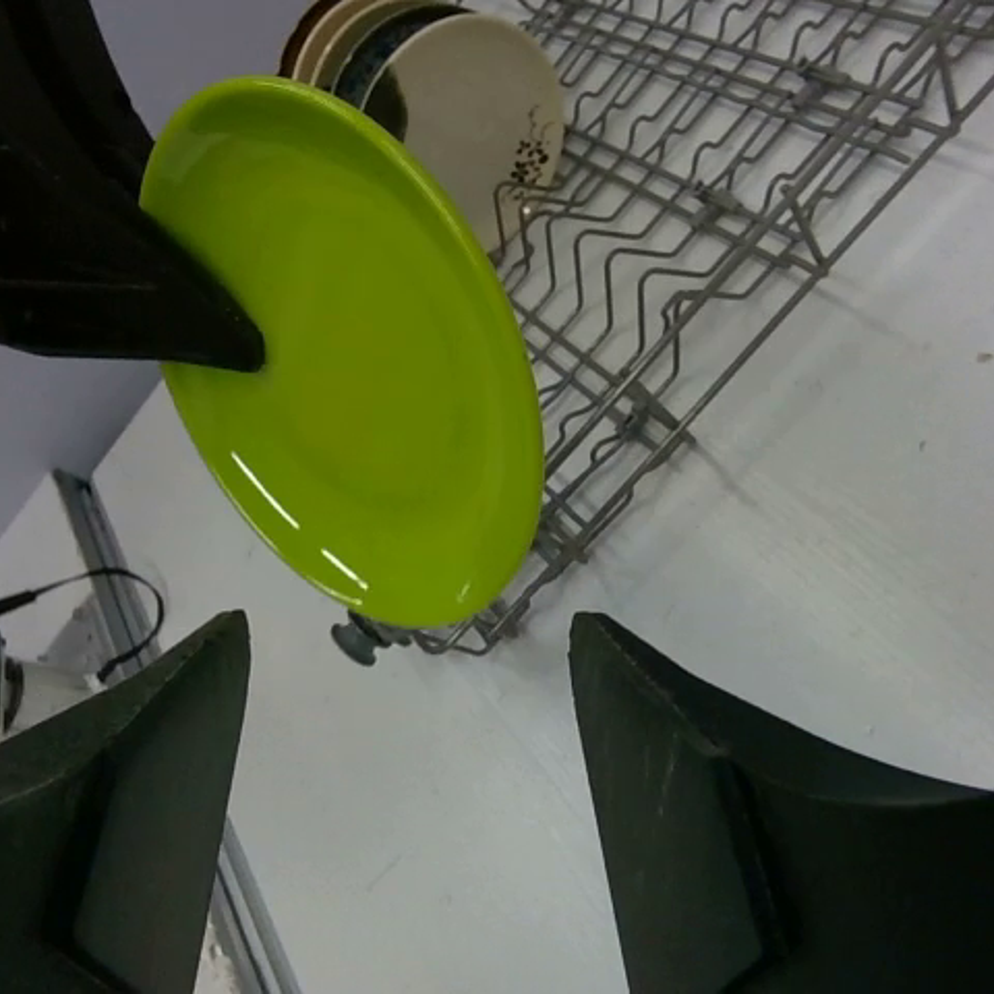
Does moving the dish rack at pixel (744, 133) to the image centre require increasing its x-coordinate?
No
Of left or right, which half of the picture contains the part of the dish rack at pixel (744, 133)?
Right
